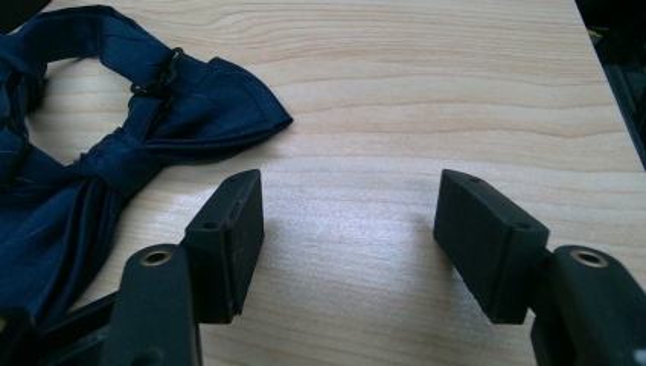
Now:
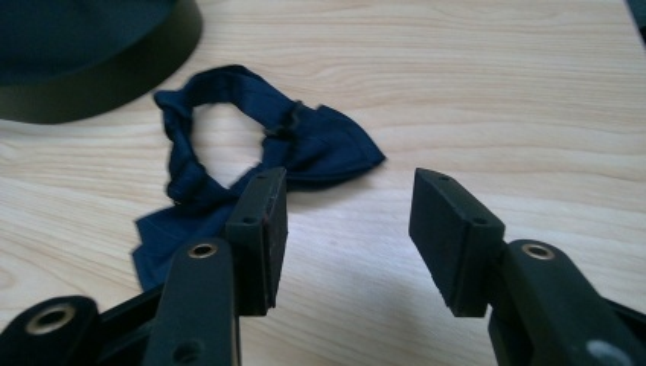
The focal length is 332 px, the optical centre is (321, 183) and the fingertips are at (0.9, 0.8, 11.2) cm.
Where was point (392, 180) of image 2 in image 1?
[299, 146]
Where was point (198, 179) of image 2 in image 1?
[17, 152]
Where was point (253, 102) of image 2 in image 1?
[117, 51]
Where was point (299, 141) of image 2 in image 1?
[176, 98]
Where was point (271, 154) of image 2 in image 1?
[137, 116]
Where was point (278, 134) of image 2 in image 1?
[147, 91]
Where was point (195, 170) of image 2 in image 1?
[11, 139]
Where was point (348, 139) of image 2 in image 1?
[245, 98]
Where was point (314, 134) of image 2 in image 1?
[199, 92]
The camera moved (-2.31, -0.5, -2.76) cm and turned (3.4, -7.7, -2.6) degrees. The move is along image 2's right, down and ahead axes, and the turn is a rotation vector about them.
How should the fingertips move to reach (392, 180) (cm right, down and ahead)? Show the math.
In image 1: (299, 146)
Lens distortion: small
Without the rotation = (299, 146) rotated by (-3.4, 7.7, 2.6) degrees = (345, 166)
Shift in x = 345 - 392 = -47 px
Pixels from centre = 345 - 321 = 24 px
Depth = (focal length · move right - pixels from centre · move ahead) / shift = (332 · (-2.31) - 24 · (-2.76)) / (-47) = (-766.92 - (-66.24)) / (-47) = -700.68 / (-47) = 14.9 cm
Right of the camera = (x - centre x) · depth / focal length = (392 - 321) · 14.9 / 332 = 3.2 cm
Down from the camera = (y - centre y) · depth / focal length = (180 - 183) · 14.9 / 332 = -0.1 cm
From the fingertips = (right, down, depth) - fingertips = (3.2, -0.1, 14.9) - (0.9, 0.8, 11.2) = (2.3, -0.9, 3.7) cm
Would closing now pinch that exact spot? no
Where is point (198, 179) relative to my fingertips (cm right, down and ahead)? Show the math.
In image 1: (17, 152)
Lens distortion: small
Without the rotation = (17, 152) rotated by (-3.4, 7.7, 2.6) degrees = (93, 163)
Shift in x = 93 - 198 = -105 px
Pixels from centre = 93 - 321 = -228 px
Depth = (focal length · move right - pixels from centre · move ahead) / shift = (332 · (-2.31) - (-228) · (-2.76)) / (-105) = (-766.92 - 629.28) / (-105) = -1396.2 / (-105) = 13.3 cm
Right of the camera = (x - centre x) · depth / focal length = (198 - 321) · 13.3 / 332 = -4.9 cm
Down from the camera = (y - centre y) · depth / focal length = (179 - 183) · 13.3 / 332 = -0.2 cm
From the fingertips = (right, down, depth) - fingertips = (-4.9, -0.2, 13.3) - (0.9, 0.8, 11.2) = (-5.8, -1.0, 2.1) cm
Would closing now pinch that exact spot? no
